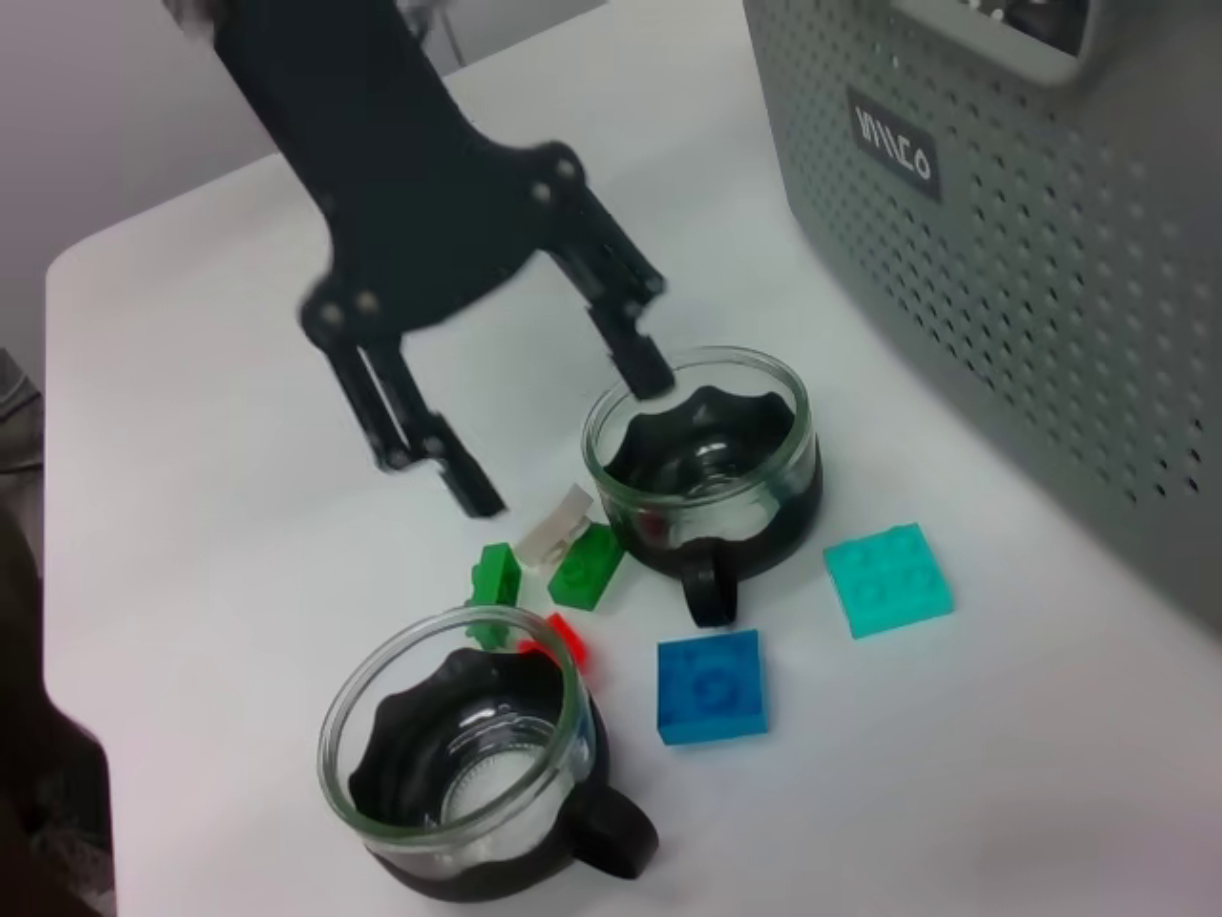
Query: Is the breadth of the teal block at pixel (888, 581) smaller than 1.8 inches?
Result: yep
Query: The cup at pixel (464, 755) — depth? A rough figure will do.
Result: approximately 14 inches
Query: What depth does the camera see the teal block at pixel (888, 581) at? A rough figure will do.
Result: approximately 14 inches
